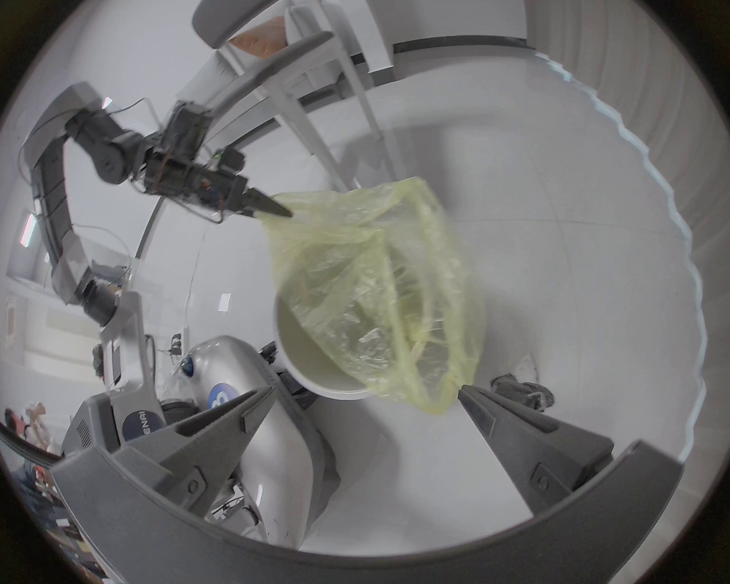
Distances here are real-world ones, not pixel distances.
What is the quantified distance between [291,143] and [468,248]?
1.070 metres

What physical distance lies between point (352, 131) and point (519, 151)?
0.672m

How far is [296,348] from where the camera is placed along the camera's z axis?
11.01 inches

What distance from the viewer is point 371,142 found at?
2.164ft

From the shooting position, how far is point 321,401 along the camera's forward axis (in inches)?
18.49

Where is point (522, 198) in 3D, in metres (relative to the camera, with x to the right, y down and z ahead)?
(0.422, -0.249, 0.407)

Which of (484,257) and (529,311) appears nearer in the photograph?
(529,311)

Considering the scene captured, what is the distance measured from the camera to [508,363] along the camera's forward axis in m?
0.341

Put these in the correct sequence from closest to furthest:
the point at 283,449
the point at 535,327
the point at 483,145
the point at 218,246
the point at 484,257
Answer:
the point at 283,449, the point at 535,327, the point at 484,257, the point at 483,145, the point at 218,246

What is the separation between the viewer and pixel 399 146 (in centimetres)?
60.4

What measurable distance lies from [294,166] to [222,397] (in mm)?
934

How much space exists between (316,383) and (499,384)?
314 millimetres

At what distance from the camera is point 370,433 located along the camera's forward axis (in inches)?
15.95

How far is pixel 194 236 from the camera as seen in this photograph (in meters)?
1.057

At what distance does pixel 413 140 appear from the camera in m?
0.590

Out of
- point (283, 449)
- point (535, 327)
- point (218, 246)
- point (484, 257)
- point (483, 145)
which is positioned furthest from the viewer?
point (218, 246)

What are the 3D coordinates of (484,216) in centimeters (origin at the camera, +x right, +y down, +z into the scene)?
(30.6, -19.1, 43.6)

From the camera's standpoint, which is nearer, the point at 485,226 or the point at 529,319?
the point at 529,319

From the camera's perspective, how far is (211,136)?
995mm

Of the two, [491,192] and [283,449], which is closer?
[283,449]

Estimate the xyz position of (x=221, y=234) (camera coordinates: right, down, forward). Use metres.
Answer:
(-0.765, -0.305, 0.888)

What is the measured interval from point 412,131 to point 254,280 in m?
0.820

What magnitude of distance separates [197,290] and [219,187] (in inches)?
38.10
